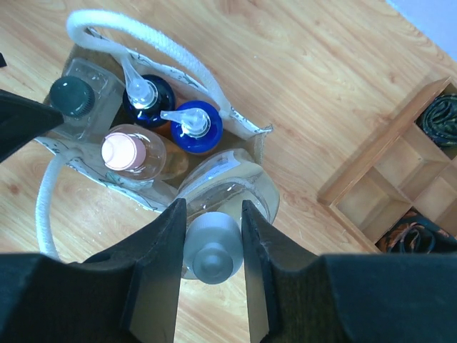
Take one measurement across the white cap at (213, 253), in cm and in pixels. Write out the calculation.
Real span ≈ 3.2 cm
Opposite edges: (213, 212), (213, 284)
Span in pixels = 284 - 212 = 72 px
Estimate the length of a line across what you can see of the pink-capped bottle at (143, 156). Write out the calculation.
Real span ≈ 4.8 cm
Opposite edges: (133, 179), (155, 133)
Span in pixels = √((155 - 133)² + (179 - 133)²) = 51 px
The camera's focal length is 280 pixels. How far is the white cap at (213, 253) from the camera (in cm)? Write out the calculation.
Distance = focal length · real span / span in pixels = 280 · 3.2 / 72 = 12.4 cm
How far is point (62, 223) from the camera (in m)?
0.419
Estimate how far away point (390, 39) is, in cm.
44.1
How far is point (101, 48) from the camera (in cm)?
23.5
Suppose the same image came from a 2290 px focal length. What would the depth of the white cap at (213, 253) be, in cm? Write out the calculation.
Distance = focal length · real span / span in pixels = 2290 · 3.2 / 72 = 101.8 cm
